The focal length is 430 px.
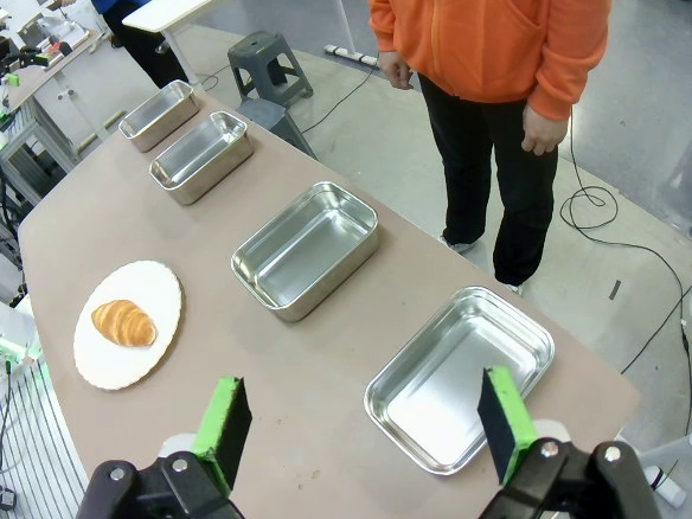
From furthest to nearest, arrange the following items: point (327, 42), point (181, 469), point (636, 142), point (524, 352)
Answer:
point (327, 42), point (636, 142), point (524, 352), point (181, 469)

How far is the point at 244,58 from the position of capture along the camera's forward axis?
73.75 inches

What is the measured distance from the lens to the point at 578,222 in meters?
1.456

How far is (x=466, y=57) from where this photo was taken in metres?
0.654

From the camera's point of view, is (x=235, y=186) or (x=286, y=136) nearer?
(x=235, y=186)

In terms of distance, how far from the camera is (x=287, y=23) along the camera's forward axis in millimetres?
2994

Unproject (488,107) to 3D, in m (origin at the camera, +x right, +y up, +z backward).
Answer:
(0.301, 0.321, -0.828)

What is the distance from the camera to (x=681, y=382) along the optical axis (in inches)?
41.01

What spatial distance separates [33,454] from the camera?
68.2 cm

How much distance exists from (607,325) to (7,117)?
308.4 cm

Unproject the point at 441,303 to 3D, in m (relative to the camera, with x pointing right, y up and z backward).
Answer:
(0.115, -0.053, -0.505)

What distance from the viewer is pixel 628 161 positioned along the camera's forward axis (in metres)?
1.541

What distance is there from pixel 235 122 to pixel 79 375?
0.522 m

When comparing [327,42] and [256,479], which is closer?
[256,479]

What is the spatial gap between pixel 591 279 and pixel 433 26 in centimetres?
109.2

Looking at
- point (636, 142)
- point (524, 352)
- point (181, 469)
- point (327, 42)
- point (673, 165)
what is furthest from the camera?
point (327, 42)

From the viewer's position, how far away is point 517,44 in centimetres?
59.2

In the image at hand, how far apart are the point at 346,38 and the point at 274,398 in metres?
2.678

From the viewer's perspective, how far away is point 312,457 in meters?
0.442

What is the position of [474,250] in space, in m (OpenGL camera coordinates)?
(0.482, 0.034, -1.554)

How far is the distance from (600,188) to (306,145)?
1.254 m

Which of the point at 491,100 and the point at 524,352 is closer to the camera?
the point at 524,352

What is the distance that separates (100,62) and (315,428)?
4.049 metres
